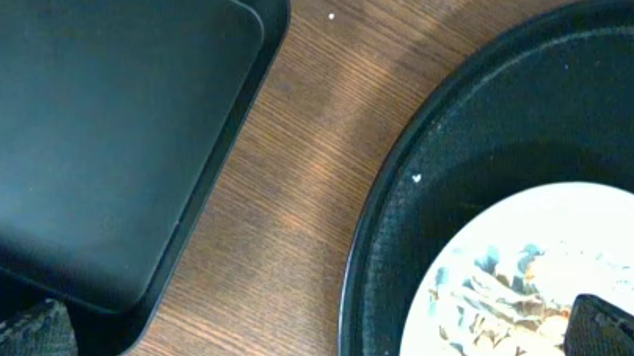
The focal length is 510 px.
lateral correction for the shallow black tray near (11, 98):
left
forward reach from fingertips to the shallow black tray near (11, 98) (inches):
6.2
